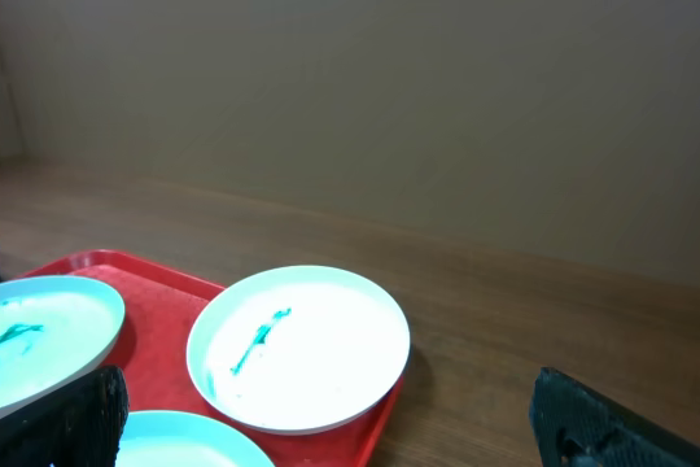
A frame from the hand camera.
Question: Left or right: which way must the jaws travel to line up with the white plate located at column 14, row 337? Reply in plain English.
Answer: Left, that's it.

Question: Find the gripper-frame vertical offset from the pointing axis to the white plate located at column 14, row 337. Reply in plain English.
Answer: Move the gripper 17.2 cm down.

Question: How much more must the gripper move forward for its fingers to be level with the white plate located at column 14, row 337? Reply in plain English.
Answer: It's 22.8 cm.

